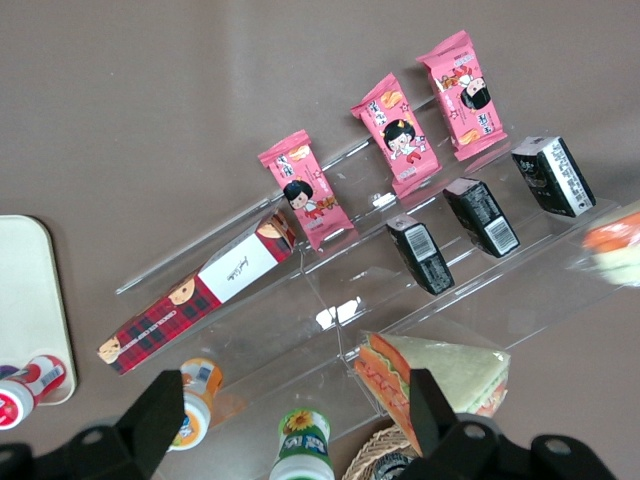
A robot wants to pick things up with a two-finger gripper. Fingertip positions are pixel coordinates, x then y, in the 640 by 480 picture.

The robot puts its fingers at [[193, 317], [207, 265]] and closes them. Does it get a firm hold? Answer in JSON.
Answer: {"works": false, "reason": "too_narrow"}

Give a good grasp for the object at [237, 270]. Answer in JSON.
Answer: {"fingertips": [[181, 270], [219, 313]]}

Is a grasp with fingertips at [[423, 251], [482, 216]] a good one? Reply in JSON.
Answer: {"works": false, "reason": "finger_hits_object"}

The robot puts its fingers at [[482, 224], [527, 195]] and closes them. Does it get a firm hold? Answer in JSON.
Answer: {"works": false, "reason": "finger_hits_object"}

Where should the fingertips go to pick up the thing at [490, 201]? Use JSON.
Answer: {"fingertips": [[455, 231], [499, 200]]}

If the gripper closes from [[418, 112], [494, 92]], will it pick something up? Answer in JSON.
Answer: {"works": true}

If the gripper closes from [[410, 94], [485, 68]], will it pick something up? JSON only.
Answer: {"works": true}

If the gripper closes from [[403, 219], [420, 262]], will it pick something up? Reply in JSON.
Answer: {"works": false, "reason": "finger_hits_object"}

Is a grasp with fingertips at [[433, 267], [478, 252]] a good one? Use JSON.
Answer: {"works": false, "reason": "finger_hits_object"}

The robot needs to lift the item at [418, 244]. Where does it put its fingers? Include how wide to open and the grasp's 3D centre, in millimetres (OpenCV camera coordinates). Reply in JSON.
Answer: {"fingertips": [[395, 264], [441, 239]], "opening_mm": 52, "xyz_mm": [94, 12, 385]}

